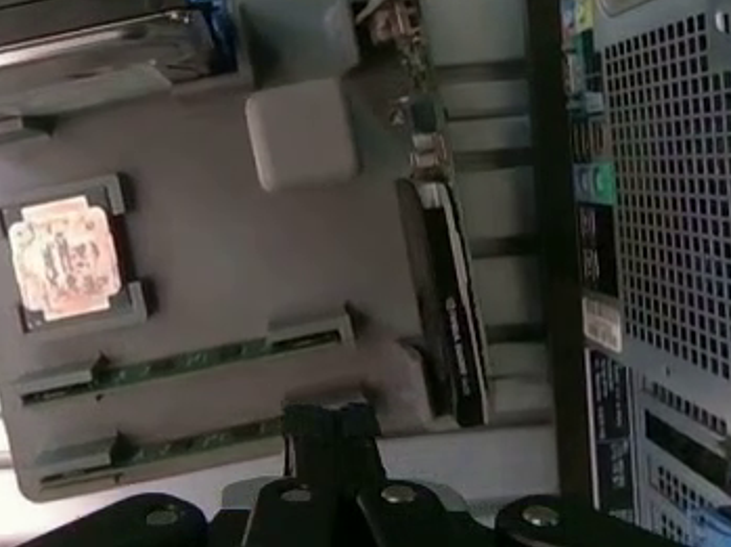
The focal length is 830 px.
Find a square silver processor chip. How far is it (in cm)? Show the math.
Position in the image: (63, 254)
Endpoints: (53, 202), (76, 315)
Apparent size = √((76 - 53)² + (315 - 202)²) = 115 px
Real size ≈ 4.9 cm
Depth = focal length · real size / apparent size = 830 · 4.9 / 115 = 35.4 cm
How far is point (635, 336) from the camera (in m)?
0.308
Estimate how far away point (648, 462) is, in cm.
34.8
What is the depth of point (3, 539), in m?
0.372
